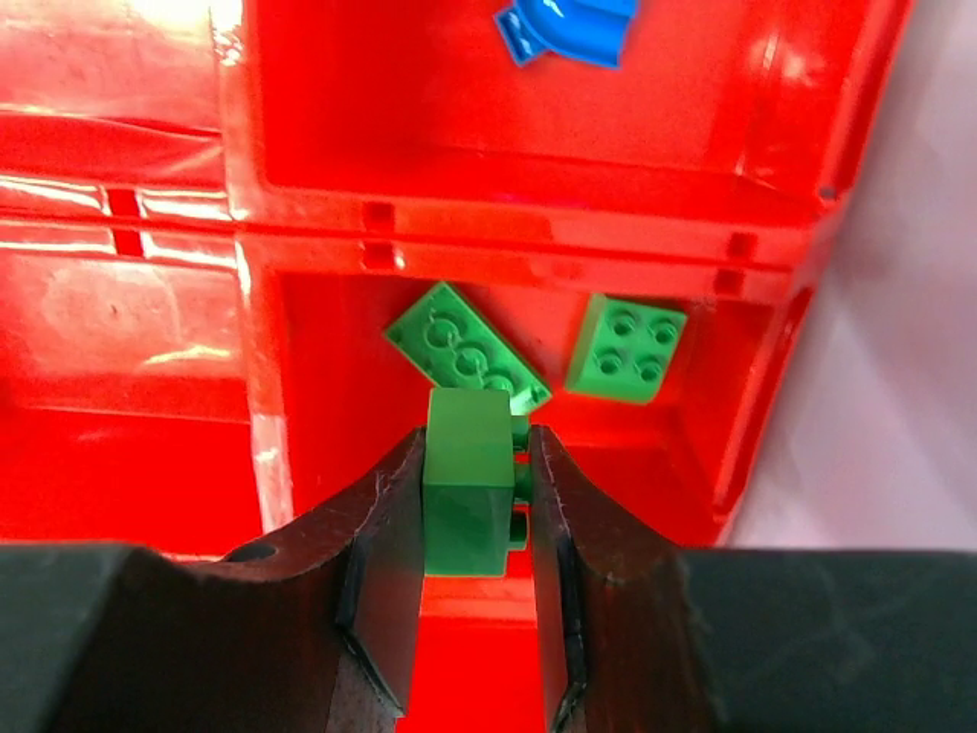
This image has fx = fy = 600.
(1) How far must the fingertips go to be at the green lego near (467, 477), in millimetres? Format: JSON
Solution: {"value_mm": 22}
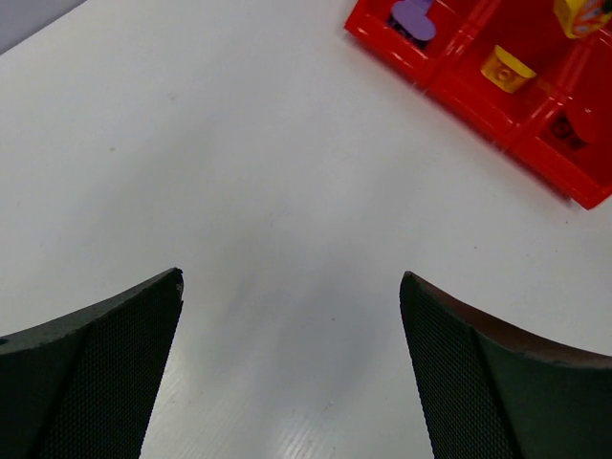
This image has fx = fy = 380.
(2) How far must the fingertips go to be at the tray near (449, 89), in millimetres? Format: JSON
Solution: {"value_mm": 371}
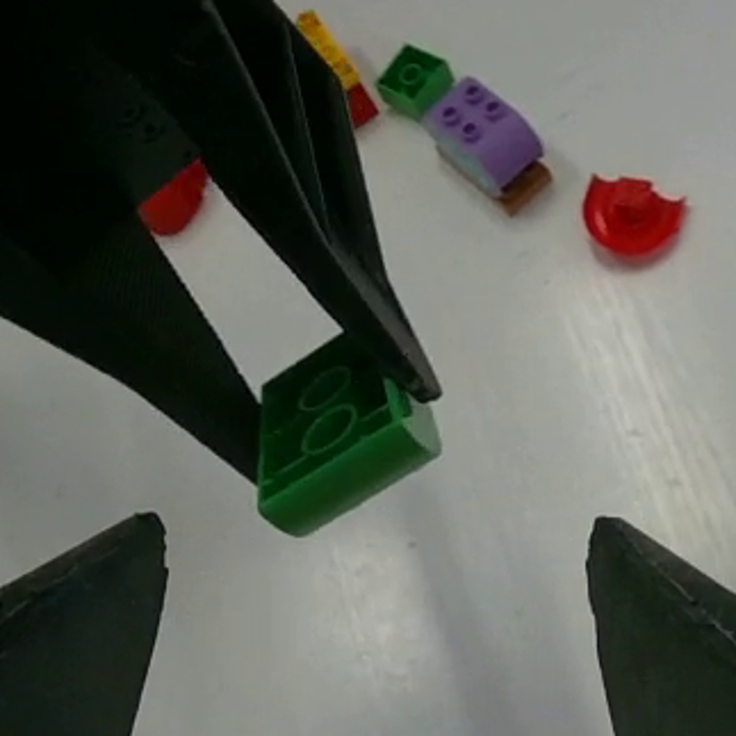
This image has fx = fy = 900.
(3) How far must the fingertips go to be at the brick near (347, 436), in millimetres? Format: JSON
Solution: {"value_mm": 23}
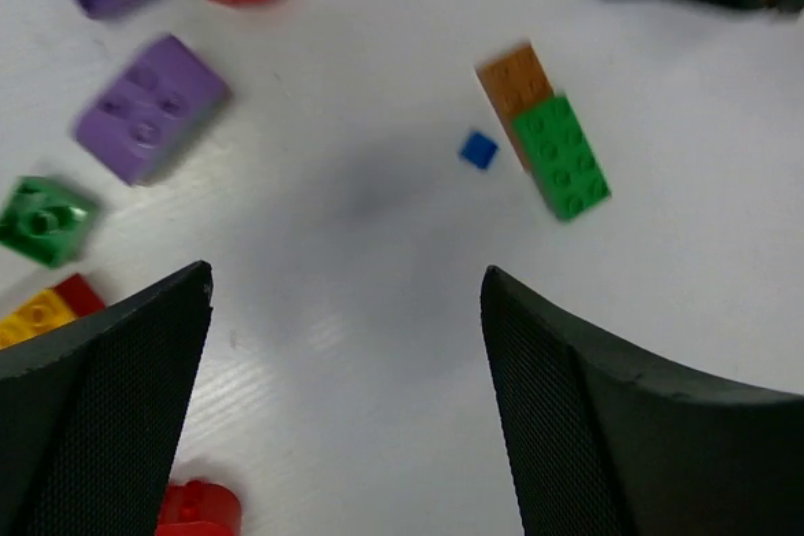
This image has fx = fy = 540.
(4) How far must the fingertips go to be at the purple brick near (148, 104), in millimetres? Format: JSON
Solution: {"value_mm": 123}
